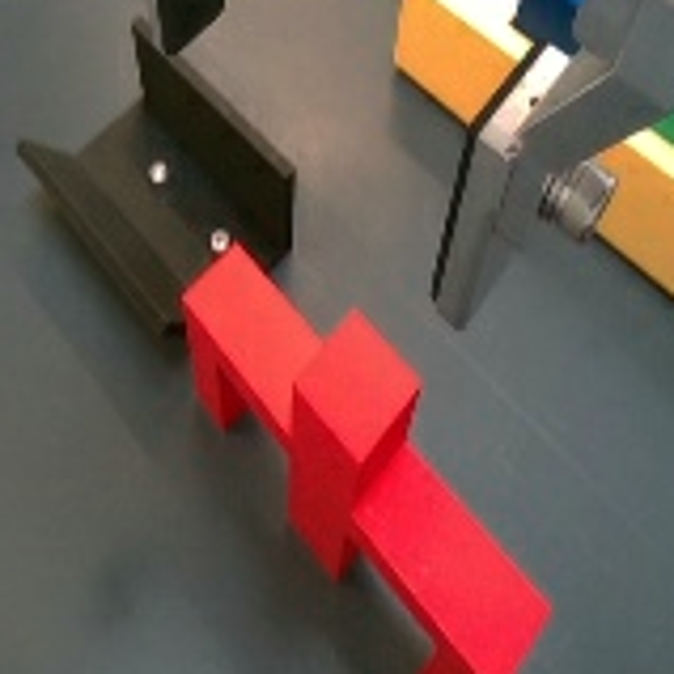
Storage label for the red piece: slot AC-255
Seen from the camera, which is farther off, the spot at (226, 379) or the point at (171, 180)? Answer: point at (171, 180)
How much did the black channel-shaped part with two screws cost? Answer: The photo can't show that.
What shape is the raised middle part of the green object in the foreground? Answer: The object in the foreground is red, not green, and its raised middle part is a rectangular block.
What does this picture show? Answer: A red blocky object stands on a dark grey surface near a black channel-shaped part with two screws, a metal part with a bolt, and a yellow-orange piece behind.
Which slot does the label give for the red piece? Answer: The label gives slot AC-255 for the red piece.
